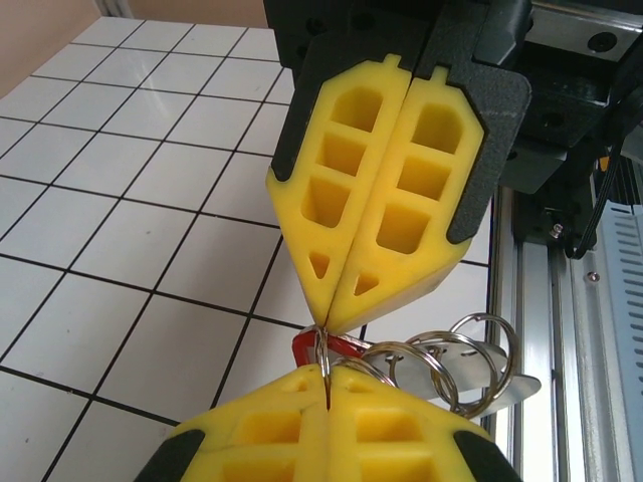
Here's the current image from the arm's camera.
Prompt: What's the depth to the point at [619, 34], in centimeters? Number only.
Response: 9.6

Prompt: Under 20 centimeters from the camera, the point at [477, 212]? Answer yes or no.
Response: yes

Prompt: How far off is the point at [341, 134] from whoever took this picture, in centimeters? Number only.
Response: 9.3

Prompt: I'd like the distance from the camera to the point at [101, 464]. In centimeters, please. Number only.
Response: 29.1

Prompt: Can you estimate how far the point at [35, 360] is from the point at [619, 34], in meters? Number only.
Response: 0.431

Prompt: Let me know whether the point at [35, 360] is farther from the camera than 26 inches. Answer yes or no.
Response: no

